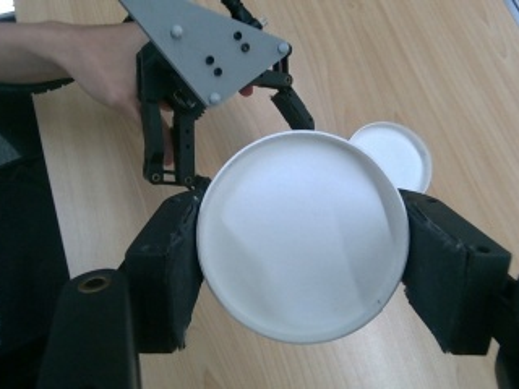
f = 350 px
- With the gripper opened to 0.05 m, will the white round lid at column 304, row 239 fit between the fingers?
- Nope.
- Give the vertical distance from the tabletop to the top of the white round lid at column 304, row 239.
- Approximately 0.262 m.
